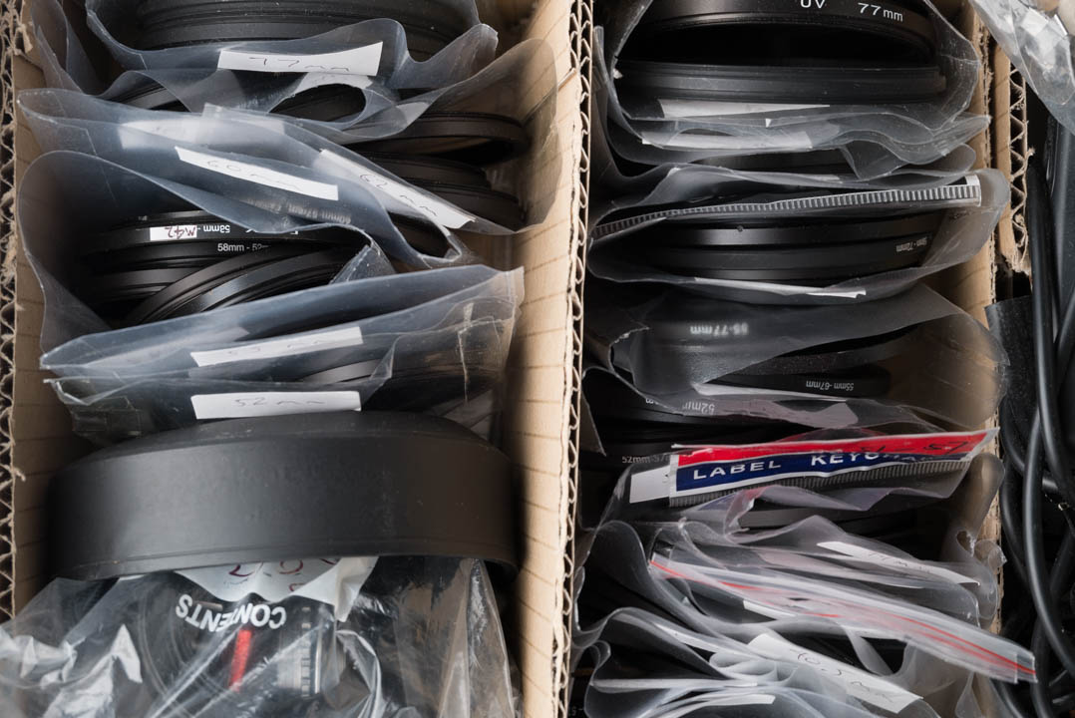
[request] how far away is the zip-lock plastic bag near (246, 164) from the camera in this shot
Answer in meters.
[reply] 0.319 m
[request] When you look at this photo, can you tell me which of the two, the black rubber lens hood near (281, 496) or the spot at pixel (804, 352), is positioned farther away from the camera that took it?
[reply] the spot at pixel (804, 352)
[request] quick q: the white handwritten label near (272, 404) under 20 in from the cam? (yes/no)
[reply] yes
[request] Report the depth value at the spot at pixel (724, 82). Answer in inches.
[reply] 13.0 in
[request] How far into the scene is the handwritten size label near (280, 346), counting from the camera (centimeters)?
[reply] 31.6 cm
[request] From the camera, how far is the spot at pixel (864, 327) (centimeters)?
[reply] 34.8 cm
